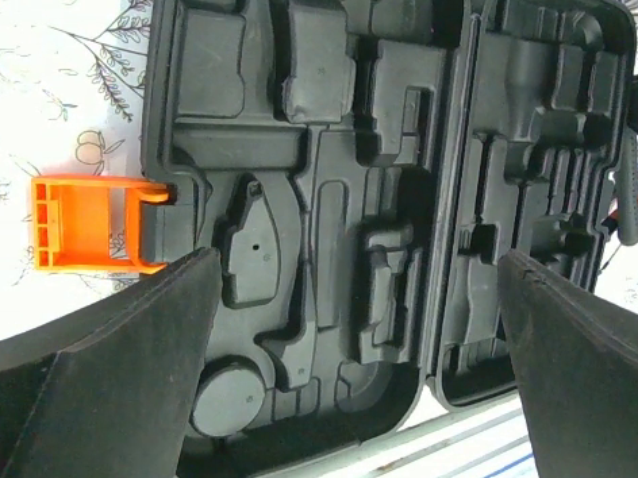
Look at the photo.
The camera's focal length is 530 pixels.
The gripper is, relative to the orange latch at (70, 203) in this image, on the right.
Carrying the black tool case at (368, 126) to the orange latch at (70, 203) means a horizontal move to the left in the frame.
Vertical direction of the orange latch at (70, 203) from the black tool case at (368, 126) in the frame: down
